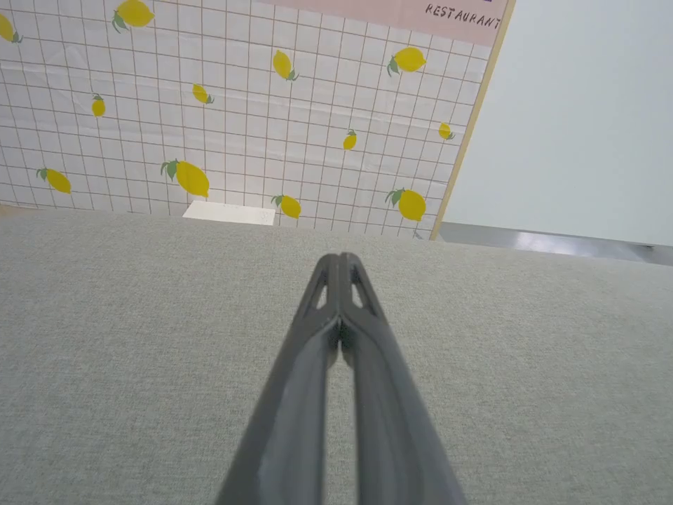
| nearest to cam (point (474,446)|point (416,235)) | Point (474,446). |
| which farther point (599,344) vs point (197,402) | Point (599,344). |
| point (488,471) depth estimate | 20 cm. |
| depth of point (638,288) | 44 cm. |
